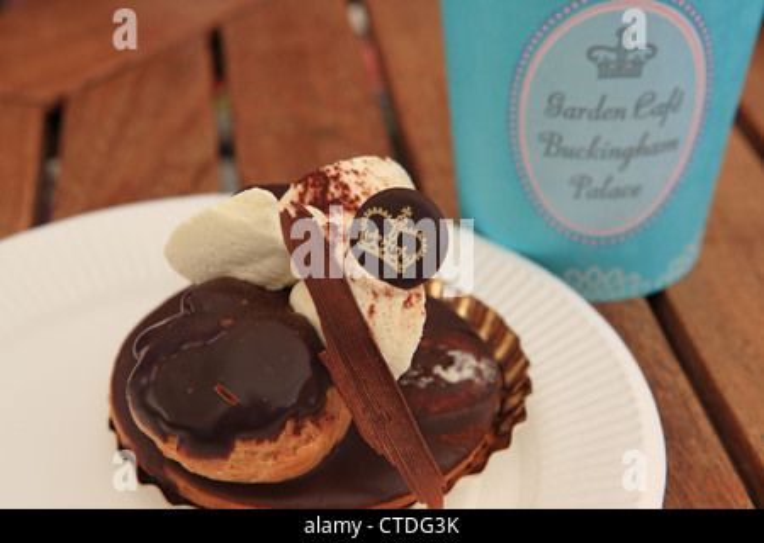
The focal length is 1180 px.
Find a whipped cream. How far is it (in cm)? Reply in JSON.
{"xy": [267, 255], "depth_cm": 24.8}
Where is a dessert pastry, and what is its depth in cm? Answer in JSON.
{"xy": [277, 375], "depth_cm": 23.3}
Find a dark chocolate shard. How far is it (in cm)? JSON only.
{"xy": [369, 377], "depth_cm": 23.7}
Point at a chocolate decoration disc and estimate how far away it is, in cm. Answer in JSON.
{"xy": [399, 236], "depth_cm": 23.2}
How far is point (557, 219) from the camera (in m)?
0.291
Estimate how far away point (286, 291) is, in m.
0.255
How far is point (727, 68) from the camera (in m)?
0.270
